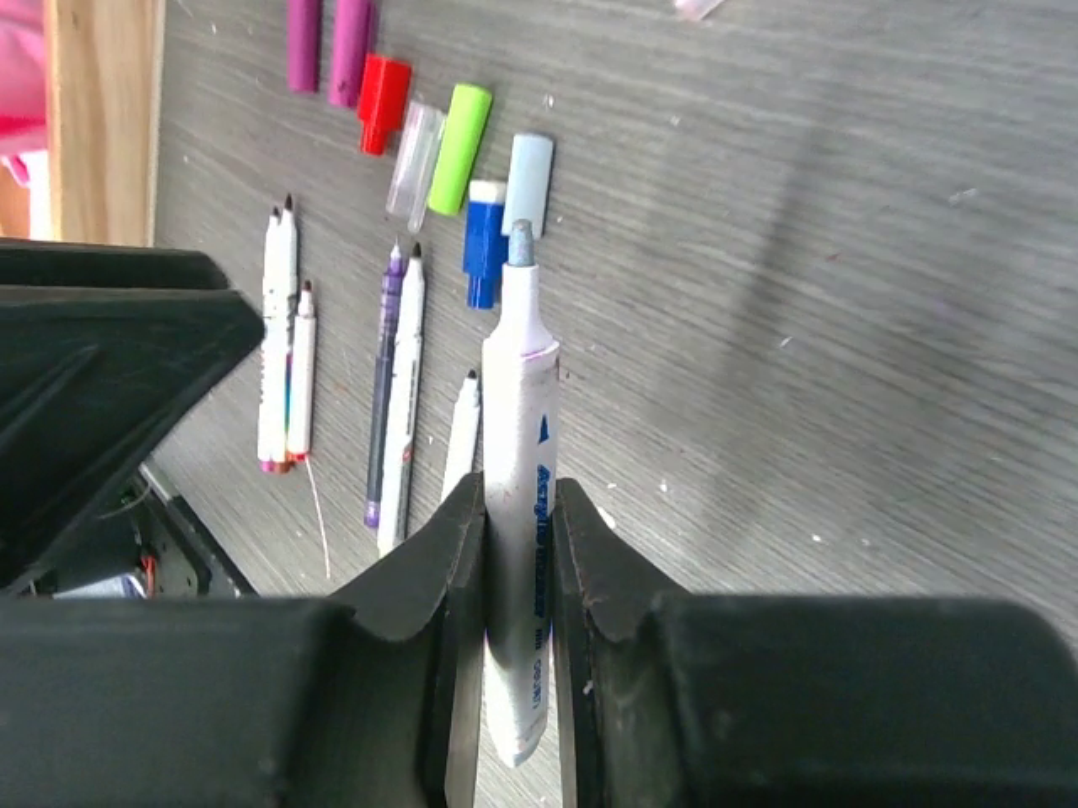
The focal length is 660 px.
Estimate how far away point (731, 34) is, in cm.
16.3
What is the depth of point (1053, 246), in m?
0.130
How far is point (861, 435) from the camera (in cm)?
15.8
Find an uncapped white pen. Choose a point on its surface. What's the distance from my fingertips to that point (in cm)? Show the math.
Where the fingertips would meet: pixel (520, 491), depth ≈ 14.9 cm
Uncapped white pen: pixel (514, 436), depth ≈ 10.7 cm
Forward = object depth - fingertip depth = 10.7 - 14.9 = -4.2 cm
Right of the fingertips ≈ 0.0 cm
Down from the fingertips ≈ -1.4 cm
Straight-line distance = √(forward² + right² + down²) = √((-4.2)² + 0.0² + (-1.4)²) = 4.4 cm
